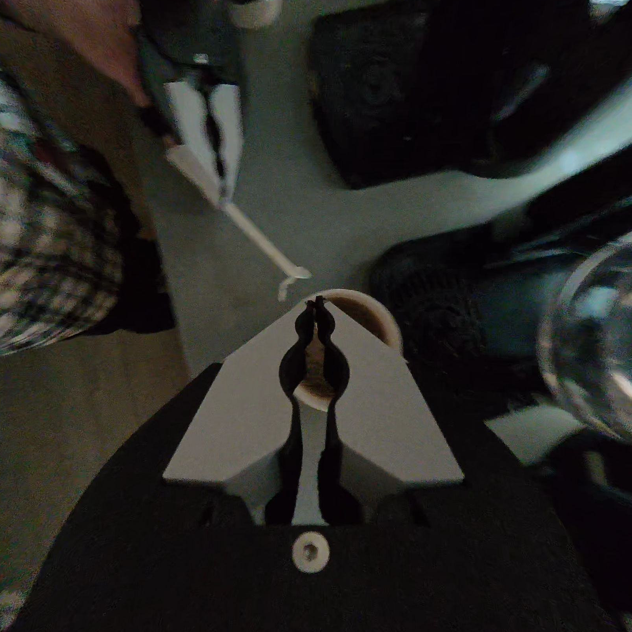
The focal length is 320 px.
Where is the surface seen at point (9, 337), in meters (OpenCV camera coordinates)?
(-0.369, 0.029, 0.378)

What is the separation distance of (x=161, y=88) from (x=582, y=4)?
0.38 m

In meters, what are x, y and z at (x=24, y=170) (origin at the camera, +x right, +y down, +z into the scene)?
(-0.245, -0.120, 0.272)

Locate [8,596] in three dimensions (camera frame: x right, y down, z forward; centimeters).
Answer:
(-14.3, 13.1, 13.9)

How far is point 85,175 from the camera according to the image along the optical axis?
0.40 meters

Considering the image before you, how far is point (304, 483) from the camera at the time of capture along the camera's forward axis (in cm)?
32.1

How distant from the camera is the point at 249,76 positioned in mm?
351

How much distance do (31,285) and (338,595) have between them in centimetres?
43.8

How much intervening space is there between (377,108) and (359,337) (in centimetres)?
32.7

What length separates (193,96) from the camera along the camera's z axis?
10.53 inches

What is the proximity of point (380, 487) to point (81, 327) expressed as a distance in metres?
0.54

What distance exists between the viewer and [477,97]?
348mm

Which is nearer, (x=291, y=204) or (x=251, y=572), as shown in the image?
(x=251, y=572)

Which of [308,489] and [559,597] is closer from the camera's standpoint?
[559,597]

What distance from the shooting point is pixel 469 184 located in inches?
14.26

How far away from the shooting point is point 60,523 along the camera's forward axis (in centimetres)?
119.3

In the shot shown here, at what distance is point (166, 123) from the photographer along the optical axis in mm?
260

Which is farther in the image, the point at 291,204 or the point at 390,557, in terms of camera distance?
the point at 291,204

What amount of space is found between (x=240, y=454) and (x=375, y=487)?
0.03 m

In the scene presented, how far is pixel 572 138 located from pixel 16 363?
171.1cm

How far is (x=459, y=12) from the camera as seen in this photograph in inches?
13.81
